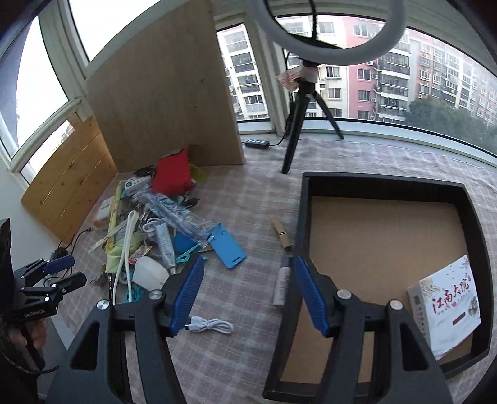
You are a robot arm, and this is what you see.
Nearer to camera: the small tube, or the tripod?
Answer: the small tube
Say the depth of the blue phone case. (in inches) No need to be exact.
Answer: 12 inches
